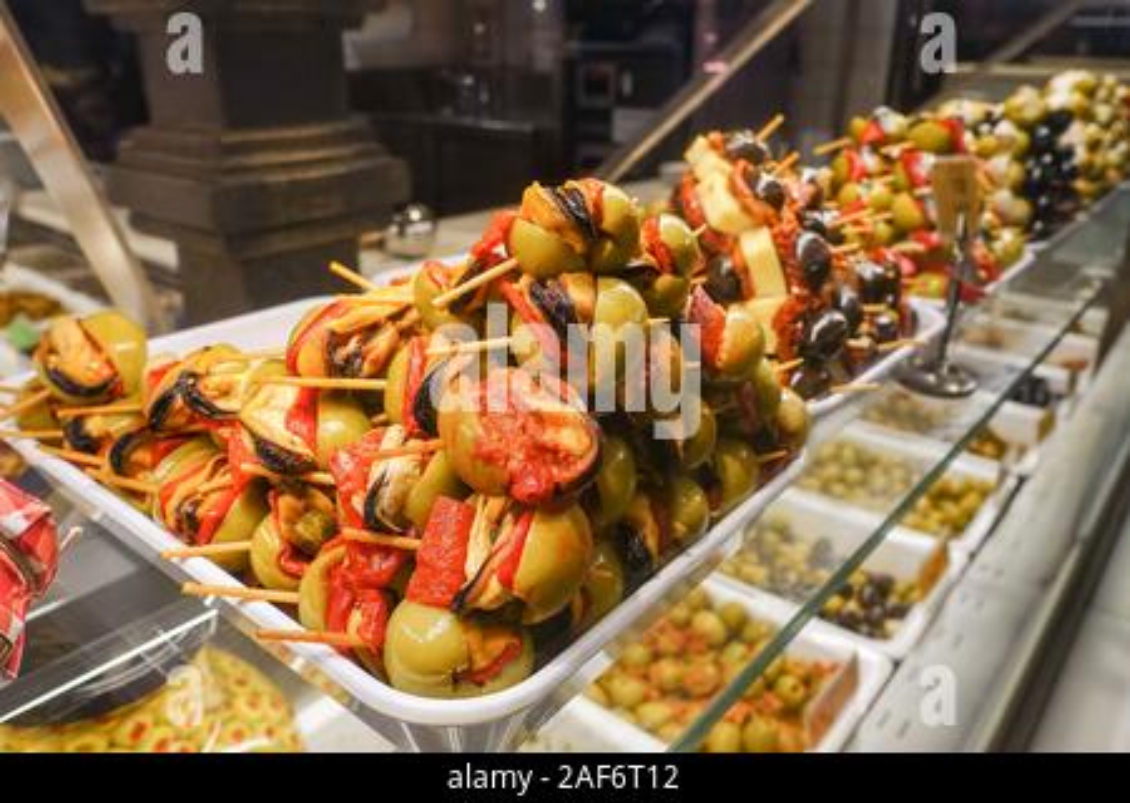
Q: If I drew a straight line from the wooden skewer stick located at 327,382 to the roasted red pepper piece located at 443,553, how long would it be?
A: 2.3 inches.
Q: Along the viewing direction, how far away is the spot at pixel 295,410?
A: 12.9 inches.
Q: Estimate, in the real 3D scene, the distance from the spot at pixel 500,691 to the green olive located at 445,653.
A: 0.6 inches.
Q: What is the Euclidean distance between the spot at pixel 237,523 and the spot at pixel 114,475?
A: 2.1 inches.
Q: Depth to the roasted red pepper piece located at 443,553, please.
A: 11.5 inches.
Q: Is the gap between the camera and the wooden skewer stick located at 327,382 smaller than 8 inches? Answer yes or no.
A: No.
